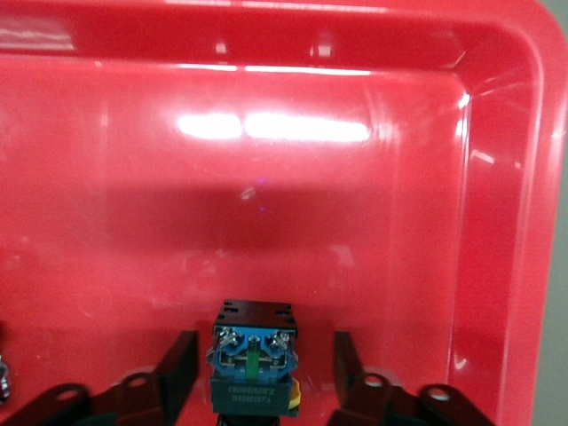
Q1. does the tool need to go right to center on the red tray near column 348, row 160
Yes or no?
A1. yes

Q2. Estimate the camera's range to the red tray near column 348, row 160.
A2. 6.2 inches

Q3. Before grasping, in my camera's picture, do I need to go up or down to point straight at the red tray near column 348, row 160?
A3. up

